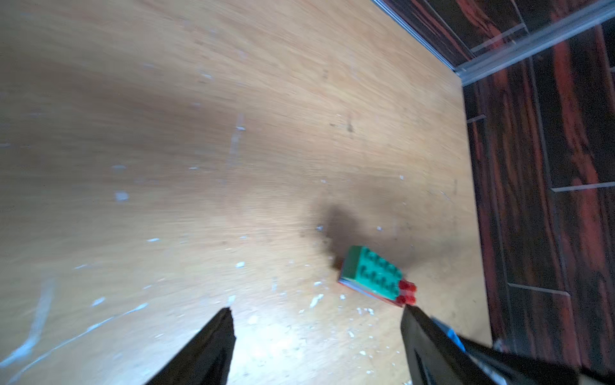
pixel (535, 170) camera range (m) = 0.547
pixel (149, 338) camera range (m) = 0.167
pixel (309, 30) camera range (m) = 0.301
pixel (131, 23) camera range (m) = 0.181
